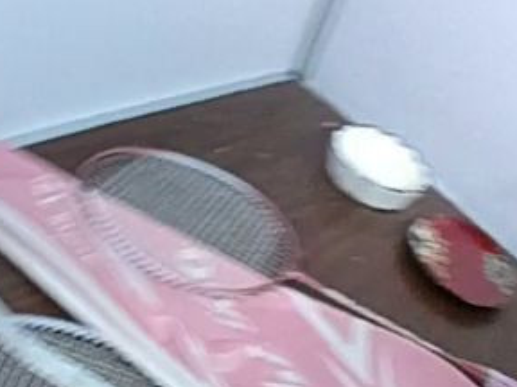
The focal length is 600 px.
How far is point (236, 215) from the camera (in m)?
0.663
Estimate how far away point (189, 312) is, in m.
0.536
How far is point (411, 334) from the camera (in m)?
0.583
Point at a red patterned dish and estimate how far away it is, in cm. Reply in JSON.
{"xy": [465, 262], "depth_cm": 71.2}
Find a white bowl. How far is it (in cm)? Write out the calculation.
Pixel: (377, 169)
Edge pixels: (328, 148), (426, 190)
Span in the image = sqrt((426 - 328)**2 + (190 - 148)**2) = 107 px
Physical span ~ 14.2 cm
Depth = focal length * physical span / span in the image = 600 * 14.2 / 107 = 79.6 cm
